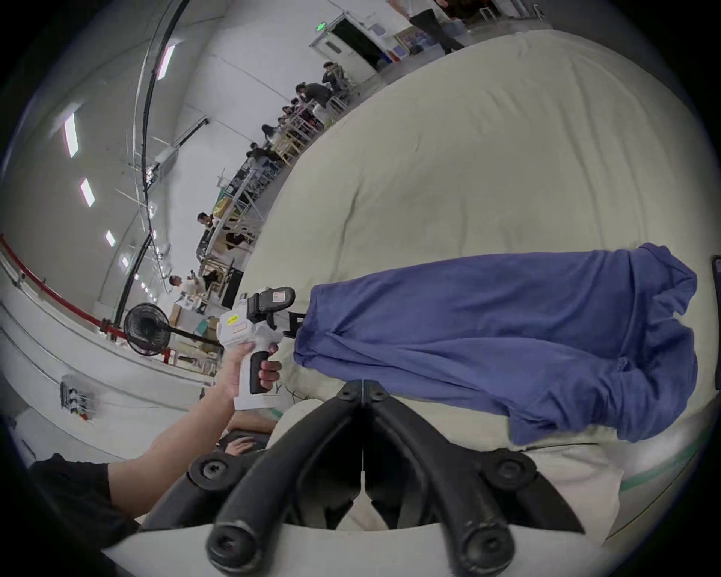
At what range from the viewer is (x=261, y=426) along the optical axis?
0.721 meters

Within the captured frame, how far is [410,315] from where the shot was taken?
27.1 centimetres

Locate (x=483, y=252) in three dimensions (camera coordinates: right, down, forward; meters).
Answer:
(0.149, -0.044, 0.229)

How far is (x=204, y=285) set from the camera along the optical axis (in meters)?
3.435

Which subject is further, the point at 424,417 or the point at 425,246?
the point at 425,246

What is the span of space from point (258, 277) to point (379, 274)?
668 mm

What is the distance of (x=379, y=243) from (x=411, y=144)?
11.23 inches

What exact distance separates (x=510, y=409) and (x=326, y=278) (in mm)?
388

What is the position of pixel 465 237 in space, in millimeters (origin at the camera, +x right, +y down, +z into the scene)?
(137, -66, 253)

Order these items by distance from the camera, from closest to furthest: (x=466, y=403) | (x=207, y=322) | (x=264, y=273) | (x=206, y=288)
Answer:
1. (x=466, y=403)
2. (x=264, y=273)
3. (x=207, y=322)
4. (x=206, y=288)

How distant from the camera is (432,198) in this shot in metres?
0.319

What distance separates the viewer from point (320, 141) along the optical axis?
1.126 metres

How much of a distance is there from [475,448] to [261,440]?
0.843 meters

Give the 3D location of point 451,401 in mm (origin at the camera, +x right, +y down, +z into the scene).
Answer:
(97, 119, 192)

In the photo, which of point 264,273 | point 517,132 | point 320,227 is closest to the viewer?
point 517,132

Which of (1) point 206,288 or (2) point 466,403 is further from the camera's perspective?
(1) point 206,288

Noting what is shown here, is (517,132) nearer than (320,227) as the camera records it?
Yes

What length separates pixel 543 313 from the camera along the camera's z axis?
15.5 cm

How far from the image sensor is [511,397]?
14.9 cm

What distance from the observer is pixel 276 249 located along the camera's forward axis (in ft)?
2.546

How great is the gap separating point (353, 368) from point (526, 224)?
30.2 cm

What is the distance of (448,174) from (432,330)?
26.2 cm

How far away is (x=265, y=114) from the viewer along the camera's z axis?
5.301 metres
